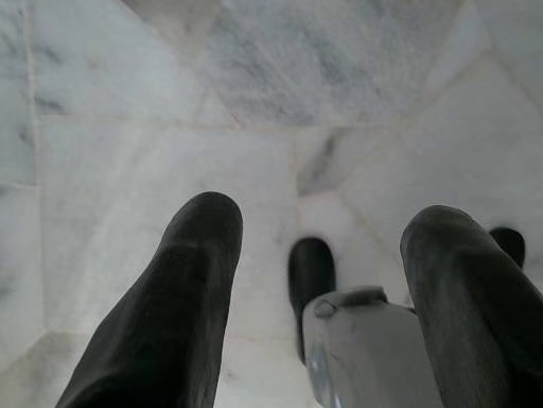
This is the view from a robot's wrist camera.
Give the depth of the surface at [262, 11] relative to the camera. (Unit: metres)
Answer:
0.616
Kindly provide the distance between the surface at [505, 205] and the surface at [162, 138]. (Unit: metres)
Answer:
0.523
what depth is the surface at [162, 138] at
(Unit: metres)
Answer:
0.635
Give me the depth of the surface at [505, 205]. (Unit: metres)
Answer:
0.631
How far off is the surface at [290, 103] from whoever took this picture (metres)?
Answer:
0.625
What's the distance from my viewpoint to the surface at [379, 165] (metres)?
Answer:
0.630
Work out how far the surface at [498, 145] is from the camera's viewpoint. (Unit: metres)
Answer:
0.625
Quick one: depth of the surface at [280, 371] (metres)?
Answer:
0.651
